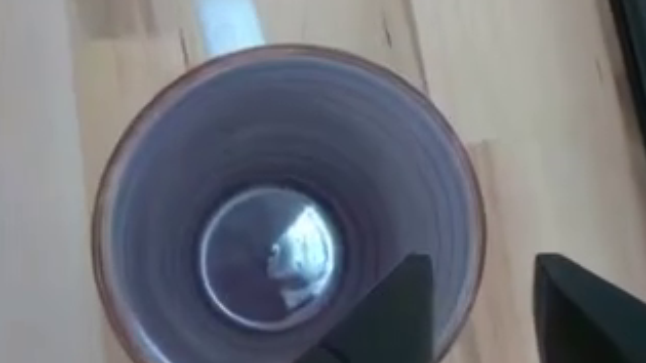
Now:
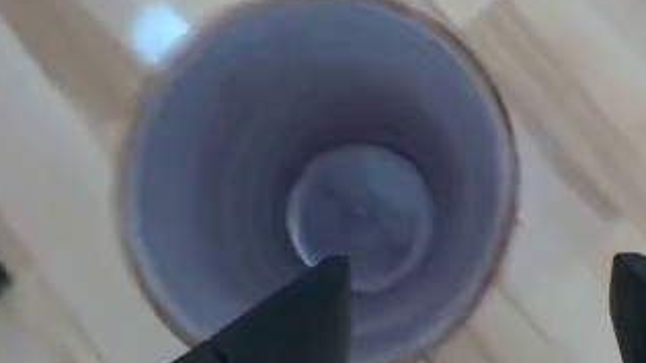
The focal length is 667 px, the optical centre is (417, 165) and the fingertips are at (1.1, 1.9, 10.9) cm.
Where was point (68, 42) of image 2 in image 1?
out of view
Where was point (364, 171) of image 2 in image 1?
[292, 217]
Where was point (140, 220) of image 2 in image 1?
[126, 170]
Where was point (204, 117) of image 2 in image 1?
[225, 111]
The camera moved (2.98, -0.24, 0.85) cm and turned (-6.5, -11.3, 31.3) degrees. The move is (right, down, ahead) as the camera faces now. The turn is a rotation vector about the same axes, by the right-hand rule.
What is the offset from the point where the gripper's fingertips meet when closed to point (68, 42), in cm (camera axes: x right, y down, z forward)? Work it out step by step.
Match in image 1: out of view, so can't triangulate
Depth: about 25.6 cm
Right of the camera = (x - centre x) * depth / focal length = (68 - 417) * 25.6 / 667 = -13.4 cm
Down from the camera = (y - centre y) * depth / focal length = (42 - 165) * 25.6 / 667 = -4.7 cm
Offset = (right, down, depth) - fingertips = (-13.4, -4.7, 25.6) - (1.1, 1.9, 10.9) = (-14.5, -6.6, 14.7) cm
Between the fingers? no
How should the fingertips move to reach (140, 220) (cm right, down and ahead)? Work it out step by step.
Match in image 1: (126, 170)
Lens distortion: small
Without the rotation = (126, 170) rotated by (6.5, 11.3, -31.3) degrees = (289, 207)
Parallax in x = 289 - 140 = 149 px
Pixels from centre = 289 - 417 = -128 px
Depth = (focal length * move right - pixels from centre * move ahead) / parallax = (667 * 2.98 - (-128) * 0.85) / 149 = (1987.66 - (-108.8)) / 149 = 2096.46 / 149 = 14.1 cm
Right of the camera = (x - centre x) * depth / focal length = (140 - 417) * 14.1 / 667 = -5.9 cm
Down from the camera = (y - centre y) * depth / focal length = (220 - 165) * 14.1 / 667 = 1.2 cm
Offset = (right, down, depth) - fingertips = (-5.9, 1.2, 14.1) - (1.1, 1.9, 10.9) = (-7.0, -0.7, 3.2) cm
Between the fingers? no
